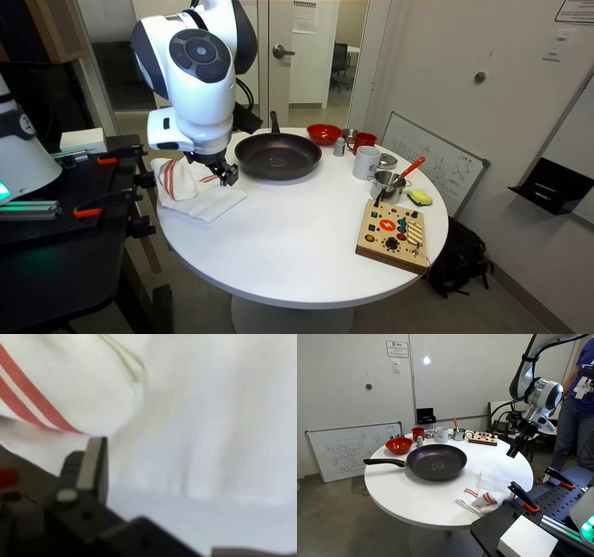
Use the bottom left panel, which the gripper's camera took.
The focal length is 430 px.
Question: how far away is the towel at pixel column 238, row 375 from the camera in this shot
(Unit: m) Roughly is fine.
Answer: 0.29 m.

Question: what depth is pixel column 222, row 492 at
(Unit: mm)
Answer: 303 mm.

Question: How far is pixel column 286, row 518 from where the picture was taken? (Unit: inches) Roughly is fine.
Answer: 11 in.

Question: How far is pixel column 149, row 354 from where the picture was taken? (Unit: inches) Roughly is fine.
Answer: 13 in.

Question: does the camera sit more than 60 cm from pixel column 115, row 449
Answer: No.

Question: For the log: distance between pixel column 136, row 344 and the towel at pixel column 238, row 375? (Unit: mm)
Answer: 82 mm.

